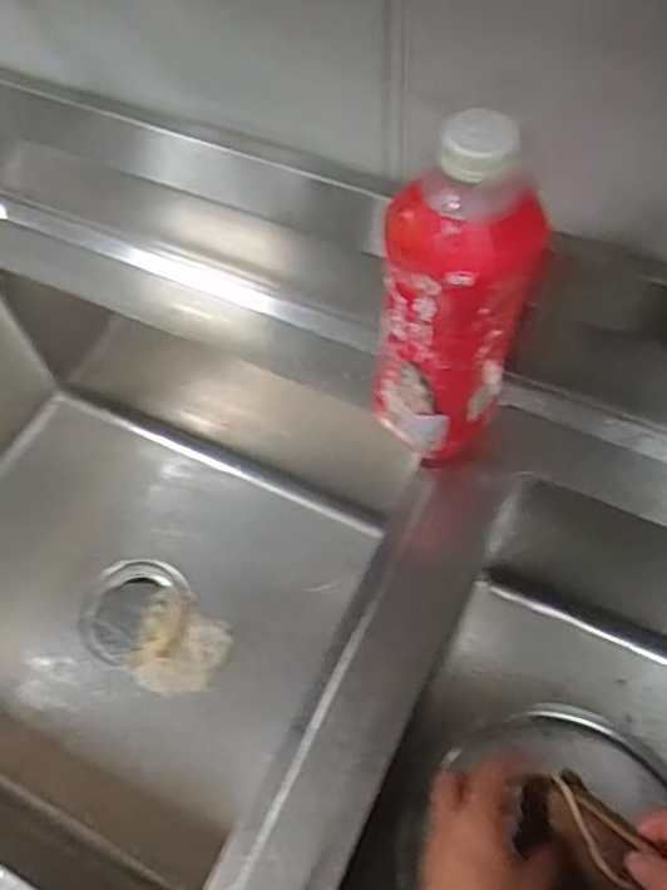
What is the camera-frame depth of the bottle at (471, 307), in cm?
46.9
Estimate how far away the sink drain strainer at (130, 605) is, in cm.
76.6
